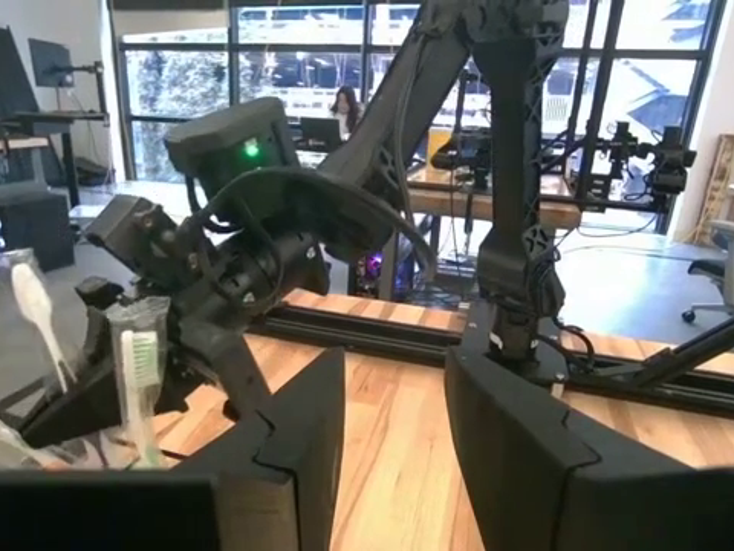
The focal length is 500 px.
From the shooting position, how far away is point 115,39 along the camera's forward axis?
16.184 ft

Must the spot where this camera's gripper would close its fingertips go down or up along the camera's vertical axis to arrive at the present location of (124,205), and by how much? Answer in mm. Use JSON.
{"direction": "up", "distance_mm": 58}

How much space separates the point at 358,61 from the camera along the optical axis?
4.351 meters

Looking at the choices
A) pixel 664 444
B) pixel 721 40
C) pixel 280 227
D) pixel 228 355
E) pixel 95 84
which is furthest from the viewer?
pixel 95 84

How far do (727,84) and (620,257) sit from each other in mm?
1425

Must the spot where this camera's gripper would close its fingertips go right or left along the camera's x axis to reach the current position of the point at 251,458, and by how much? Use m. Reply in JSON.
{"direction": "left", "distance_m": 0.021}

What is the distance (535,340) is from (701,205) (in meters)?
4.169

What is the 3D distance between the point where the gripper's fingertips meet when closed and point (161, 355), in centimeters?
19.0

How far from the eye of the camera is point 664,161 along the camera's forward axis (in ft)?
5.294

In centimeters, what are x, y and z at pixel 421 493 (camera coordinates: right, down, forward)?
(4.5, 18.2, 41.0)

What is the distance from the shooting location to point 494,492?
8.0 centimetres

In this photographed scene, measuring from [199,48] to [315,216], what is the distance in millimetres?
5103

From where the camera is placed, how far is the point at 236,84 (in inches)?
185.48

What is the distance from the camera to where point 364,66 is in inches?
171.20

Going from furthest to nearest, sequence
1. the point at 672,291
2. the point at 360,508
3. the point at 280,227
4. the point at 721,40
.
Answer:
1. the point at 721,40
2. the point at 672,291
3. the point at 360,508
4. the point at 280,227

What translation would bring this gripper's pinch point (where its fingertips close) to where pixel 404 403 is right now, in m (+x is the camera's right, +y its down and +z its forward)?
(0.033, 0.118, 0.426)

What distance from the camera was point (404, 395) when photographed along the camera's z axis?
552 millimetres

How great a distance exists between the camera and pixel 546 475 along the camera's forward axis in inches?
2.51

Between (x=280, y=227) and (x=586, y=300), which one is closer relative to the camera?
(x=280, y=227)

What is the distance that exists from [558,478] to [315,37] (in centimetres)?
486.8

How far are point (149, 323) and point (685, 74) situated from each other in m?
4.649

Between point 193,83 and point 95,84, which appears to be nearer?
point 95,84

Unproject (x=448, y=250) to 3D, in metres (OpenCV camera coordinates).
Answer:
(0.482, -0.149, 2.954)

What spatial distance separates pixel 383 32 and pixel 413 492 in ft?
14.523

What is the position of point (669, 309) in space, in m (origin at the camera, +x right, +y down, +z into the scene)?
(1.807, 0.206, 2.986)

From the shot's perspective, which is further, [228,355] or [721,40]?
[721,40]

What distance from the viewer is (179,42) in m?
4.738
